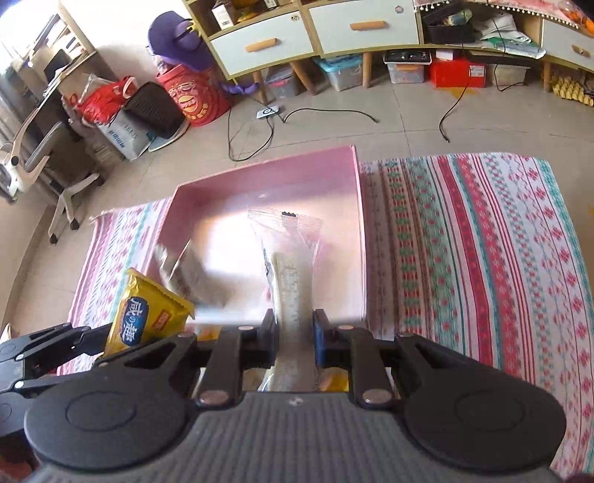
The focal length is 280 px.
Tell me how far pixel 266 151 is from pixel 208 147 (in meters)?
0.322

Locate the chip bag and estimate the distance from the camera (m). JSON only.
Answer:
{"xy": [139, 312], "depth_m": 0.156}

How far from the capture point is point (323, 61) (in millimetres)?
927

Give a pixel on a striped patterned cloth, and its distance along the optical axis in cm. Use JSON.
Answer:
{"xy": [482, 260], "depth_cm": 22.8}

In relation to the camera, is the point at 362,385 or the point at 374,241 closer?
the point at 362,385

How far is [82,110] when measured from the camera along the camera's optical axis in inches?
40.42

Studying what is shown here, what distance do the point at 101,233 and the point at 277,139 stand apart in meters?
0.701

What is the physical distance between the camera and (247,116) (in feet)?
3.601

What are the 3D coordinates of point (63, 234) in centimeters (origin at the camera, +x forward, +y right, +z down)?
(131.7, -149.7, -11.3)

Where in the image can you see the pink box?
(356, 207)

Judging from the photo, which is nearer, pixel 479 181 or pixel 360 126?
pixel 479 181

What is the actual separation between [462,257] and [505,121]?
865 millimetres

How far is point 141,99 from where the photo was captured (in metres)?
1.099

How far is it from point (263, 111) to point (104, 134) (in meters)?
0.942

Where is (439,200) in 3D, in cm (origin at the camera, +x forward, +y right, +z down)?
(27.4, 16.1, -5.7)

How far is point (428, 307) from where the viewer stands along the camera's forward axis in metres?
0.227

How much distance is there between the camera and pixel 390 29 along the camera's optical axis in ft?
2.237

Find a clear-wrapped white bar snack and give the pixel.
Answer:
(290, 282)

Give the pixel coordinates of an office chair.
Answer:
[37, 160]

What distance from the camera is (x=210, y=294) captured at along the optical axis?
0.933 feet

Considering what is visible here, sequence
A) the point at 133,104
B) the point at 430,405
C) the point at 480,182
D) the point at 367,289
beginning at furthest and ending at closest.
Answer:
1. the point at 133,104
2. the point at 480,182
3. the point at 367,289
4. the point at 430,405

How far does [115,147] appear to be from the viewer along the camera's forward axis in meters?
1.302
